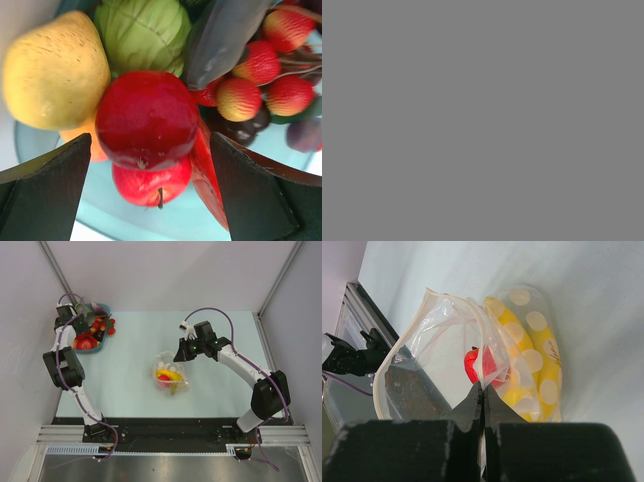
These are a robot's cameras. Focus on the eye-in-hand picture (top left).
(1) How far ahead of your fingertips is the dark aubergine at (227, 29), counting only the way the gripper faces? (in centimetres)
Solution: 6.2 centimetres
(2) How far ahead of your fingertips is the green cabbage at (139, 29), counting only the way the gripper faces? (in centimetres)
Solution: 6.8 centimetres
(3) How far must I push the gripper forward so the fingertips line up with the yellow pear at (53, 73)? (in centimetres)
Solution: 1.1 centimetres
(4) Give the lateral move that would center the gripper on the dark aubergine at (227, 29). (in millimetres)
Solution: right: 57 millimetres
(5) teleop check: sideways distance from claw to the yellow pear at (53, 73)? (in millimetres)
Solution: left: 54 millimetres
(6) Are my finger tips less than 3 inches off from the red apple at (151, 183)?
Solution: yes
